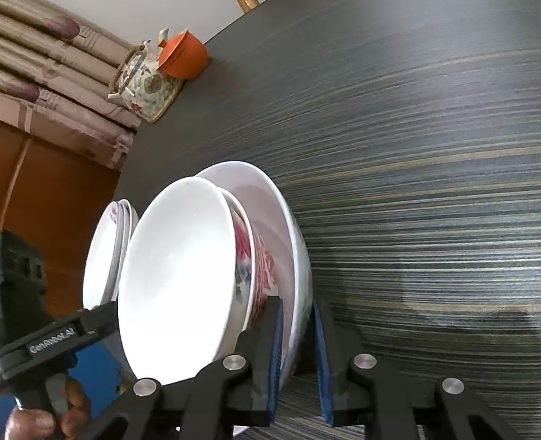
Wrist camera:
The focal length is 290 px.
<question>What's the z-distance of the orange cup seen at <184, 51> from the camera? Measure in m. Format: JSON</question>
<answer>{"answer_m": 0.396}</answer>
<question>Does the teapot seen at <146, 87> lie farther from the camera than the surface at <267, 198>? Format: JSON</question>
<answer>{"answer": true}</answer>
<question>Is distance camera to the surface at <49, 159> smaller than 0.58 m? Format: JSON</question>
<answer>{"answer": false}</answer>
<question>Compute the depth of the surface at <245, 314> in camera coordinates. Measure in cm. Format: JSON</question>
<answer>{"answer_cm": 11.1}</answer>
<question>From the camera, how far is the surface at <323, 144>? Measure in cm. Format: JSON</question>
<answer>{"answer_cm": 19.8}</answer>
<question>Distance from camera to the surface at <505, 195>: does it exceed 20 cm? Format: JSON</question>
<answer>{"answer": false}</answer>
